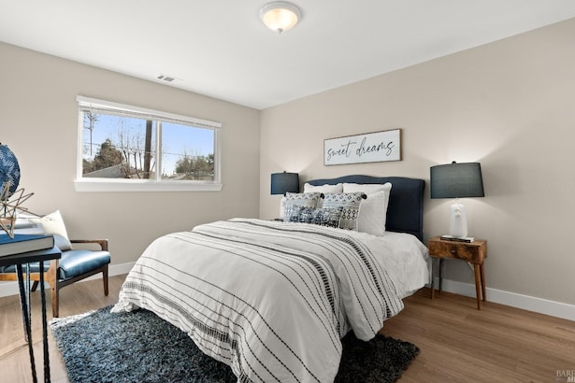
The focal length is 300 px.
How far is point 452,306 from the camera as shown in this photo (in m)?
2.71

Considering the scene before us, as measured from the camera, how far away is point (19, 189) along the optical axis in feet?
9.72

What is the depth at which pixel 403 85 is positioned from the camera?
3.43 m

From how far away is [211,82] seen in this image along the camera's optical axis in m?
3.93

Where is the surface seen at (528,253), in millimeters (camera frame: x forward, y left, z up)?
(2643, -2159, -556)

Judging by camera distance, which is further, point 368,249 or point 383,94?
point 383,94

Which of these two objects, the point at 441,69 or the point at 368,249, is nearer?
the point at 368,249

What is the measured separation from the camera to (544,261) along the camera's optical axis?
8.42 feet

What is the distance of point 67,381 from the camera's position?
1.65 meters

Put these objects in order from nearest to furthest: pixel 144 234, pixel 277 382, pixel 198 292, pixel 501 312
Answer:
pixel 277 382
pixel 198 292
pixel 501 312
pixel 144 234

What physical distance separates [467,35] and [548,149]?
1.25m

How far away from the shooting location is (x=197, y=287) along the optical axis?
183 centimetres

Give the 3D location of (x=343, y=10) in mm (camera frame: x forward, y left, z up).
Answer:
(2375, -453, 1460)

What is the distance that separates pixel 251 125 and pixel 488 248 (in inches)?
150

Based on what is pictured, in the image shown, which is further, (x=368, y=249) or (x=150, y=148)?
(x=150, y=148)

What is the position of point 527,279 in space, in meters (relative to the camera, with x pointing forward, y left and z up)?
(2.65, -2.15, -0.79)

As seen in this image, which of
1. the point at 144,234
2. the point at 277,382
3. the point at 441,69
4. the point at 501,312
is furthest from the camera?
the point at 144,234

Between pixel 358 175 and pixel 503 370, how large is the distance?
95.3 inches

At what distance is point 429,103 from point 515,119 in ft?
2.68

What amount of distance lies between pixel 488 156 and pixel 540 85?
2.33 feet

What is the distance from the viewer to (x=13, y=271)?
7.99 ft

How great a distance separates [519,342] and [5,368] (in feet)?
10.9

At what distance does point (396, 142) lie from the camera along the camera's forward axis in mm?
3465
